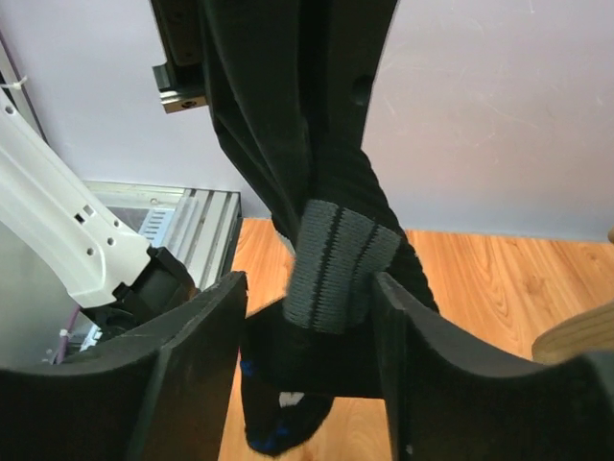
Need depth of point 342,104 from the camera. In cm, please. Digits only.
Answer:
12.5
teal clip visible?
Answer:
No.
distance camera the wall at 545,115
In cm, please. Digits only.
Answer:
56.8
